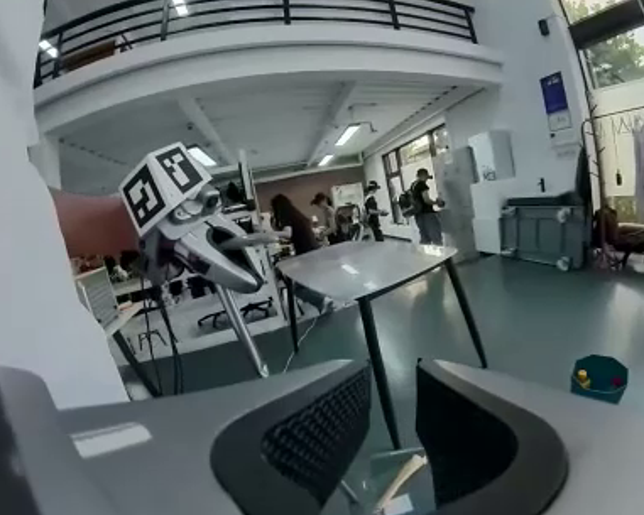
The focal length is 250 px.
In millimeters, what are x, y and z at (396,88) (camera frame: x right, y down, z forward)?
(951, -2420, 3099)

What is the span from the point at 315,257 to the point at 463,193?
2.717 m

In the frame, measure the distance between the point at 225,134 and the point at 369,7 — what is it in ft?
9.062

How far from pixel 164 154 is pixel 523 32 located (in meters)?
3.813

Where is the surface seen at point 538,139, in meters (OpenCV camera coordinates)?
(2.466, -1.405, 2.110)

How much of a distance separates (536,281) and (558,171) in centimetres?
137.6

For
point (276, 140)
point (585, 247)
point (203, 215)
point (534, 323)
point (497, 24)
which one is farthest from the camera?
point (276, 140)

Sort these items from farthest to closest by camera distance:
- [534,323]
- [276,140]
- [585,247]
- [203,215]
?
1. [276,140]
2. [585,247]
3. [534,323]
4. [203,215]

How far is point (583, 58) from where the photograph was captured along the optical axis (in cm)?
134.0

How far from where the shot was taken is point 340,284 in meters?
1.038

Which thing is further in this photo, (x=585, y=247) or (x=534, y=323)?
(x=585, y=247)

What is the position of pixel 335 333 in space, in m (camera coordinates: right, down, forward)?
(0.098, 0.633, 2.120)

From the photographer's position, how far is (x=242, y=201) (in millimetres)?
2521

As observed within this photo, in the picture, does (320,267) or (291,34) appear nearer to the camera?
(320,267)

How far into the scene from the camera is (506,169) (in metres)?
2.601

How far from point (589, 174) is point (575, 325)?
5.634 feet

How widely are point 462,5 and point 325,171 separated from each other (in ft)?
12.083

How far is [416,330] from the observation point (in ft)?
5.950

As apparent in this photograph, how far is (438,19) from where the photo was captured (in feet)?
7.386

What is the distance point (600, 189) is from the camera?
1.363m

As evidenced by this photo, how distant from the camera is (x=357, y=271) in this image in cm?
117.4

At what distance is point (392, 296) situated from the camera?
2.570 meters

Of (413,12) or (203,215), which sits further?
(413,12)
